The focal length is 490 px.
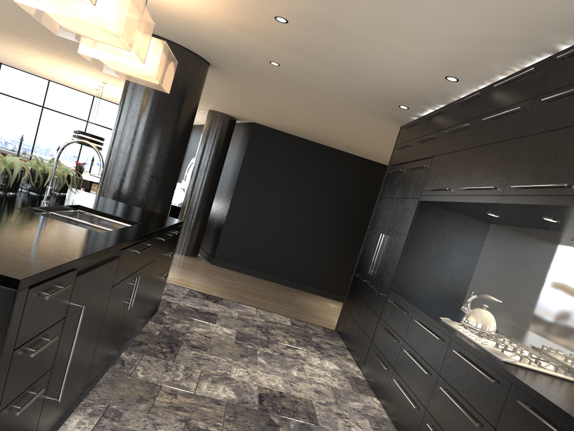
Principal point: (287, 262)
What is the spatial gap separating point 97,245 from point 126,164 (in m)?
3.36

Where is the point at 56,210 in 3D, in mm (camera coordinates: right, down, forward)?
(-1375, -314, 2950)

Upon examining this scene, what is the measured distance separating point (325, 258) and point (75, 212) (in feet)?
21.4

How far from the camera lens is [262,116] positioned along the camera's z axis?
8112mm

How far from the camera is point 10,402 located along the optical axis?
5.09ft

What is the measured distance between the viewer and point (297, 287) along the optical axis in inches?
372

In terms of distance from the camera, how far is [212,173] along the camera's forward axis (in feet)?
30.3

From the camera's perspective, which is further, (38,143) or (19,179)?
(38,143)

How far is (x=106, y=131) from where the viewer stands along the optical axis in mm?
13538

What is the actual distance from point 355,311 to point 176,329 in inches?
80.0

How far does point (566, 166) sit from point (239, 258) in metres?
7.33

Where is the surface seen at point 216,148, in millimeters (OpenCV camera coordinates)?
(-1303, -2120, 9168)

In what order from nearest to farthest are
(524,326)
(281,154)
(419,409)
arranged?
(419,409)
(524,326)
(281,154)

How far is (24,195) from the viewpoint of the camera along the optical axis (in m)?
2.97

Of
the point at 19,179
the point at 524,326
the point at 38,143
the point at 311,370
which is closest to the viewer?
the point at 19,179

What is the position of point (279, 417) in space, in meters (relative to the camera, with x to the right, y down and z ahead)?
(-0.04, 0.95, 3.04)

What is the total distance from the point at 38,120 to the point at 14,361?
13.2 metres

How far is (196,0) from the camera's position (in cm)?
372

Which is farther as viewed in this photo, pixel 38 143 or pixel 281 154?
pixel 38 143

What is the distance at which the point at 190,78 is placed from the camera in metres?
5.38

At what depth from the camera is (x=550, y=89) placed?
2.71 m

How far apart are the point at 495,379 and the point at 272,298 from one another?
560 centimetres

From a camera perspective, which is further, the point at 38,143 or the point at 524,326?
the point at 38,143
